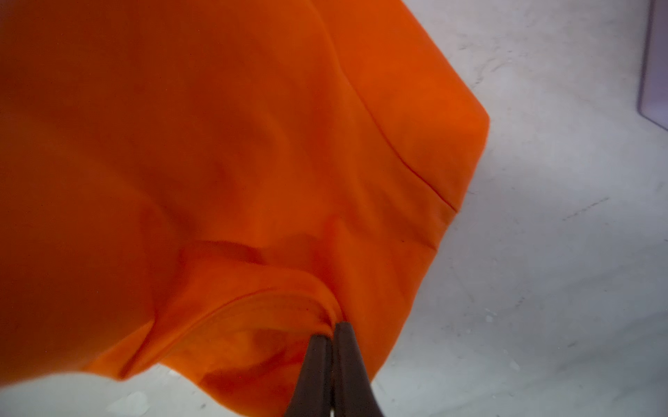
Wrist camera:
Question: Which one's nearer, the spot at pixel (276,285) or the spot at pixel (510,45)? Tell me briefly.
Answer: The spot at pixel (276,285).

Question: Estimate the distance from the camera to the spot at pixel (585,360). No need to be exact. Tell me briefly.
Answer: Estimated at 7 inches.

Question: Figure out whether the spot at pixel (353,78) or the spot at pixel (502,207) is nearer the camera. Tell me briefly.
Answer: It looks like the spot at pixel (353,78) is nearer.

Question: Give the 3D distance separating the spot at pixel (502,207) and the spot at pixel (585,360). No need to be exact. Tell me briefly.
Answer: Estimated: 5 inches.

